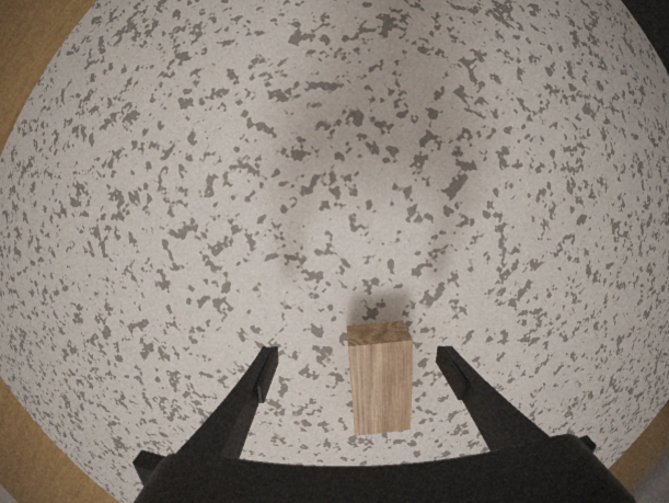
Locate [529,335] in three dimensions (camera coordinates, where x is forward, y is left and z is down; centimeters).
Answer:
(18.2, -13.3, 5.8)

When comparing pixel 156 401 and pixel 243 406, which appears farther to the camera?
pixel 156 401

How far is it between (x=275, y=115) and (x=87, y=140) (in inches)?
5.45

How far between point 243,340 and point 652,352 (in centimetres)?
37.7

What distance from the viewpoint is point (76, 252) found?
17.4 centimetres

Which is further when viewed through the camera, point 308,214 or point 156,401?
point 156,401

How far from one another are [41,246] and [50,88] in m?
0.126

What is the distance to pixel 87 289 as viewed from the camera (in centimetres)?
17.9

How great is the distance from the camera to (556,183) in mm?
165

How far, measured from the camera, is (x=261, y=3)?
14.8 centimetres

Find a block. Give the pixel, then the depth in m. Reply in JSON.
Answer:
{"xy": [380, 377], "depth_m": 0.157}

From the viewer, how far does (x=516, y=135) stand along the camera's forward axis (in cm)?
16.1

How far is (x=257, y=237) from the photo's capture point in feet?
0.565

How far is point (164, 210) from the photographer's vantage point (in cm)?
17.0

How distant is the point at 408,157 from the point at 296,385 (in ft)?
0.502

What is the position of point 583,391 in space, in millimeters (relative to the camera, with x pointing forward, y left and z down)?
(193, -213, 121)

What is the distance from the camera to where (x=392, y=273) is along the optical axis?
6.90 inches
